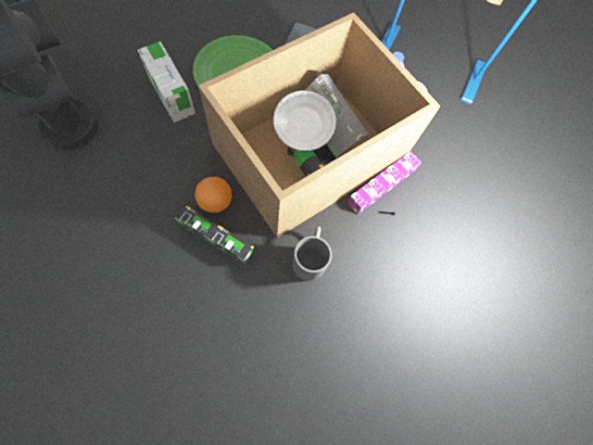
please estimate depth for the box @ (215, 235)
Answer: 0.840 metres
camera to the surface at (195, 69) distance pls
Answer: 1.028 metres
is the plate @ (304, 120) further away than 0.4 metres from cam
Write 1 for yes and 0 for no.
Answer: 1
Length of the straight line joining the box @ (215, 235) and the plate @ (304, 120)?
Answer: 0.347 metres
